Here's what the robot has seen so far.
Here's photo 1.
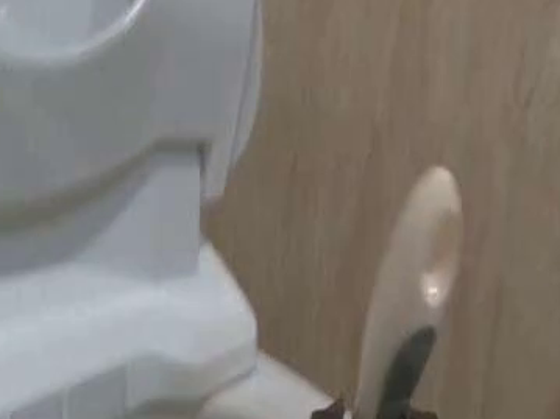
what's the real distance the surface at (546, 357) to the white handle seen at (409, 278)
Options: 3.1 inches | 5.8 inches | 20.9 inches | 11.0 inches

20.9 inches

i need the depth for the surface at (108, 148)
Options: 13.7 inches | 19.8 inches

13.7 inches

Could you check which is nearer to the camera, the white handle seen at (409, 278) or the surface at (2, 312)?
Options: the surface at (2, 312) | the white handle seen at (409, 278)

the white handle seen at (409, 278)

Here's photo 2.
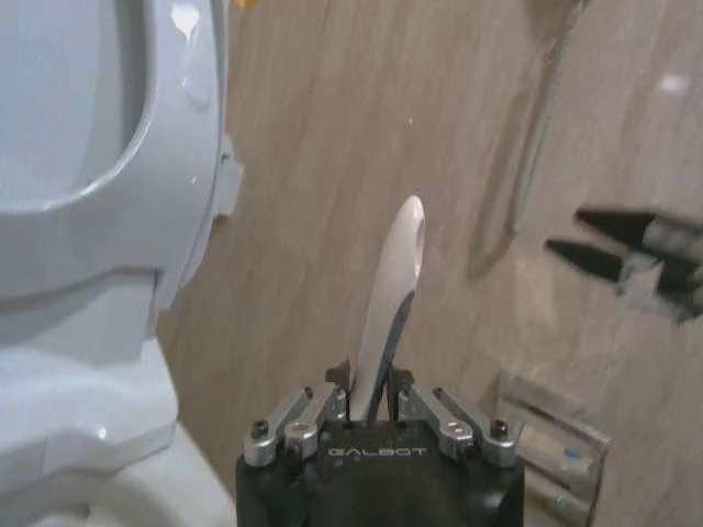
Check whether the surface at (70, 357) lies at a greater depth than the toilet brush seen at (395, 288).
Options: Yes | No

Yes

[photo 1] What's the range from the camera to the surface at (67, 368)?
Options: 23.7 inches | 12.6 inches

12.6 inches

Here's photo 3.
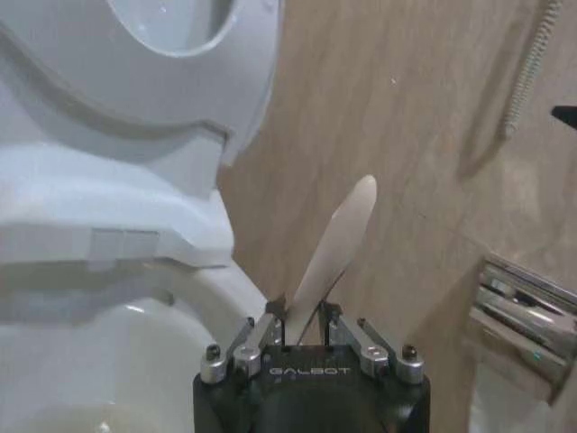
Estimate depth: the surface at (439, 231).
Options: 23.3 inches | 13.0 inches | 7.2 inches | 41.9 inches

23.3 inches

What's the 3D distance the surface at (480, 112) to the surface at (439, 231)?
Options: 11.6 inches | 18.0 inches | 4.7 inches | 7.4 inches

7.4 inches

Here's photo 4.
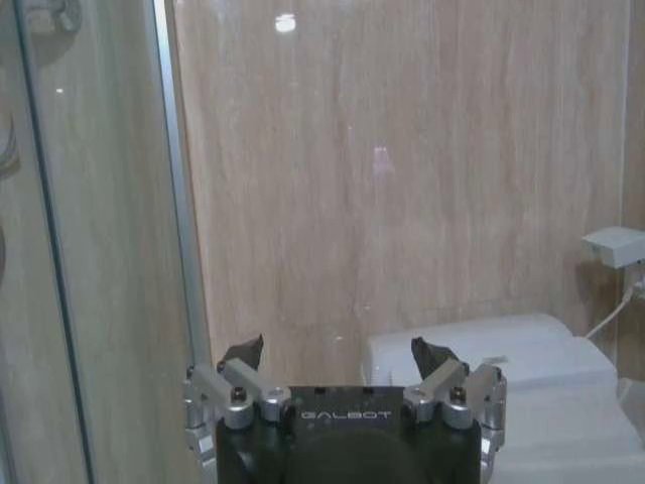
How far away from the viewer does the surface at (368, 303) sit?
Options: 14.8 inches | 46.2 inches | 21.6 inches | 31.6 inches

31.6 inches

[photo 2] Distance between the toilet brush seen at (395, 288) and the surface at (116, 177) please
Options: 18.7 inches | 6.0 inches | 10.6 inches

10.6 inches

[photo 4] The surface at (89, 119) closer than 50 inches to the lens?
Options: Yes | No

Yes

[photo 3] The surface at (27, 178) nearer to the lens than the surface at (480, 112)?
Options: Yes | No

Yes

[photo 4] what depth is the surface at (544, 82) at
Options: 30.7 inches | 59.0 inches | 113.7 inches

30.7 inches

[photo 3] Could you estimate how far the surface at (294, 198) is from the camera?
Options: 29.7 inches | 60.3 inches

29.7 inches

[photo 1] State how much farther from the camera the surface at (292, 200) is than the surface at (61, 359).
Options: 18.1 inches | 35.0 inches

18.1 inches

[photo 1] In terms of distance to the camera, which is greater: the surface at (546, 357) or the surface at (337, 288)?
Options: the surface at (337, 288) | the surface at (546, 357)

the surface at (337, 288)

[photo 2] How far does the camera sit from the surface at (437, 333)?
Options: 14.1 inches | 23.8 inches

23.8 inches

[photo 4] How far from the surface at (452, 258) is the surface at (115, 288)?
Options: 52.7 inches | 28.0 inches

28.0 inches

